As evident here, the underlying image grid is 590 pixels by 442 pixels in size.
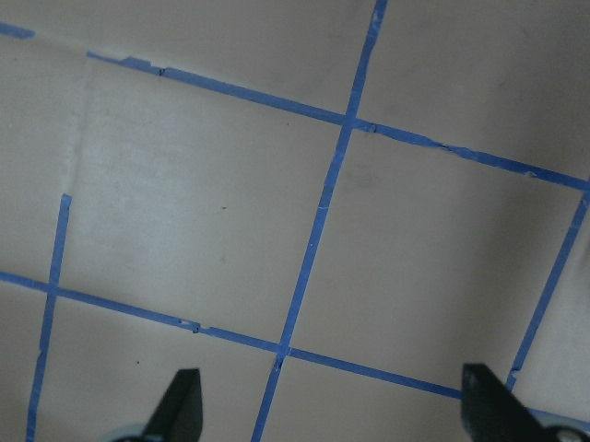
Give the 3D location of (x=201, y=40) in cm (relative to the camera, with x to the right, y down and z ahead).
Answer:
(-8.6, -16.3, 38.7)

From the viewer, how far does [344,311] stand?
1.424 ft

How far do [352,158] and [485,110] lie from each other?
0.127 metres

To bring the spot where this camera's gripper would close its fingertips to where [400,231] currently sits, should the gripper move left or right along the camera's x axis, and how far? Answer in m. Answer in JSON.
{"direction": "right", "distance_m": 0.089}

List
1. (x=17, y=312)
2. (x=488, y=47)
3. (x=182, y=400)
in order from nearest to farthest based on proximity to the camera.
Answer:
(x=182, y=400) < (x=488, y=47) < (x=17, y=312)

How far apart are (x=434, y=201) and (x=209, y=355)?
0.277 m

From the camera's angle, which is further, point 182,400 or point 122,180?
point 122,180

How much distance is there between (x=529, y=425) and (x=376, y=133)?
1.045 feet

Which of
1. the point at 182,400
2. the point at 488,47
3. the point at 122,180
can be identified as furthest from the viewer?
the point at 122,180

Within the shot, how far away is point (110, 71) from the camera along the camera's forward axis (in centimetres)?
39.5

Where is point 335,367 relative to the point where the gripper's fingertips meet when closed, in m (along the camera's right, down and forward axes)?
(0.028, 0.095, 0.286)

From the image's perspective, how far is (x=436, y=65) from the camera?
38.4 centimetres

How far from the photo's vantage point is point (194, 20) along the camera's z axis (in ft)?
1.259

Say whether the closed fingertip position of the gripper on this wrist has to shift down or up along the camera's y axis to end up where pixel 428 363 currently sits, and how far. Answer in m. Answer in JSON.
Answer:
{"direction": "down", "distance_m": 0.089}

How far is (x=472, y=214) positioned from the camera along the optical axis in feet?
1.344

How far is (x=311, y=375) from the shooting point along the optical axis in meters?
0.449

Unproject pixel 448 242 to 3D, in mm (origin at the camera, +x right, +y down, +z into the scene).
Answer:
(147, 21, 416)

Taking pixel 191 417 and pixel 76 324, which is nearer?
pixel 191 417

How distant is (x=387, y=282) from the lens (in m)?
0.426

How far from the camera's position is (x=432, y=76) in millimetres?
386

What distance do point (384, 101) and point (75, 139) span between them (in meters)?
0.294

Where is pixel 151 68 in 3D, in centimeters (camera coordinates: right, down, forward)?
(-13.3, -14.0, 39.3)

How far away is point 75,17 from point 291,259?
299 millimetres

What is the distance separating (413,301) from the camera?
1.408ft

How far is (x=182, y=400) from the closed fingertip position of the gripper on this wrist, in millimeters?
58

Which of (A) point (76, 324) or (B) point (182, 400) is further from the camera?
(A) point (76, 324)

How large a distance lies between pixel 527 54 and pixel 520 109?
47mm
